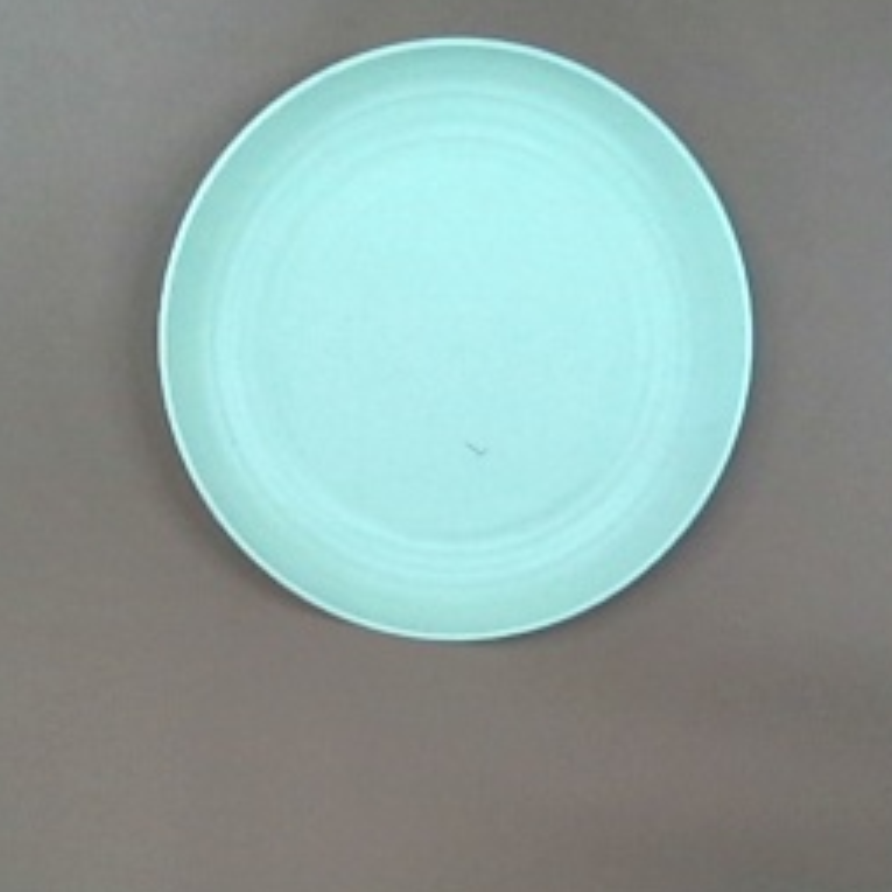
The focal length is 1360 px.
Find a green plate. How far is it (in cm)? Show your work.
Location: (456, 337)
Endpoints: (456, 40), (456, 641)
Size in pixels = 641 - 40 = 601 px
Physical size ≈ 22.6 cm
Depth = focal length · physical size / size in pixels = 1360 · 22.6 / 601 = 51.1 cm
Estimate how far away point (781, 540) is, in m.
0.551
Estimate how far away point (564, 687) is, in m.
0.563
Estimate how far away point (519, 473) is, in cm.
53.7
